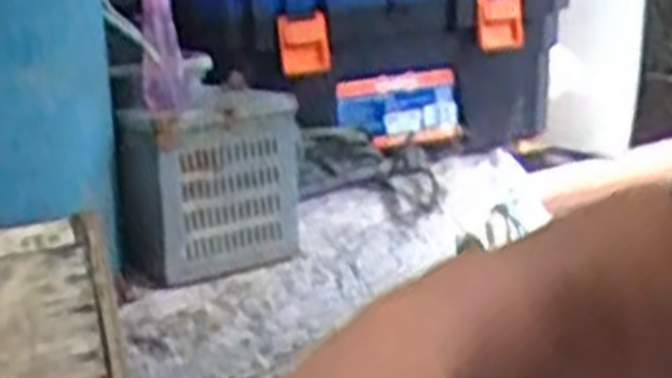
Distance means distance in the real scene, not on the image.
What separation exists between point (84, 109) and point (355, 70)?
0.390 m

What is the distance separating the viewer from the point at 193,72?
1.155 metres

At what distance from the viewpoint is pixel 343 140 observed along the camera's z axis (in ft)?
4.082

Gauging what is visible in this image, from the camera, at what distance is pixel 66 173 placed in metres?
0.959

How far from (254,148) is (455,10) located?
0.391 metres

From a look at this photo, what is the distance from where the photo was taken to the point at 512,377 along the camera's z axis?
343mm

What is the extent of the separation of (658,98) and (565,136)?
0.244 meters

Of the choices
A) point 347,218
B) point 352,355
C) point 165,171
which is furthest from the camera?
point 347,218

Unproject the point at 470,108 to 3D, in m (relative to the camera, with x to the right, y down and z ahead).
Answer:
(0.163, -0.098, 1.318)

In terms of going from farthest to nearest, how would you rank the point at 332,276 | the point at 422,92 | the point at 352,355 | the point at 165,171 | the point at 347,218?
the point at 422,92
the point at 347,218
the point at 332,276
the point at 165,171
the point at 352,355

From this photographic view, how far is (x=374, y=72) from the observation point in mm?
1256

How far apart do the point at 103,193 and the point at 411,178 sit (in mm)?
384

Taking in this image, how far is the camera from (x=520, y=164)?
69.59 inches

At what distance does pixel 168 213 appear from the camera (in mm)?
941

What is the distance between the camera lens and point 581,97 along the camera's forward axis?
187.4 cm

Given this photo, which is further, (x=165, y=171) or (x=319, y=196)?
(x=319, y=196)

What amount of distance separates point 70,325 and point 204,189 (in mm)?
233

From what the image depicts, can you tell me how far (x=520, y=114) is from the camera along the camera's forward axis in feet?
4.459

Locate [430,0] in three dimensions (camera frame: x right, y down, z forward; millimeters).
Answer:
(113, -226, 1299)

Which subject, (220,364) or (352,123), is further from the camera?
(352,123)

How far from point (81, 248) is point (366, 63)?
559mm

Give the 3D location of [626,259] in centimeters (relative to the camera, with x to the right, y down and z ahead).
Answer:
(10.4, 2.5, 39.3)

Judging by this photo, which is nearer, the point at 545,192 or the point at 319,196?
the point at 319,196
